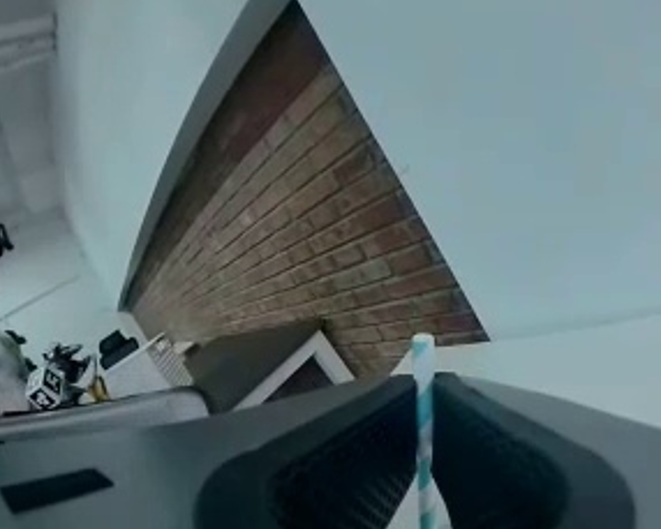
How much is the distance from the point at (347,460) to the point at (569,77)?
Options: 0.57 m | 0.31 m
0.31 m
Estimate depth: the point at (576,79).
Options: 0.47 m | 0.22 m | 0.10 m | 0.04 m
0.22 m
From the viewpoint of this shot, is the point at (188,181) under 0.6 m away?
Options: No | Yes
No
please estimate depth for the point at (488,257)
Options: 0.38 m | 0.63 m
0.38 m
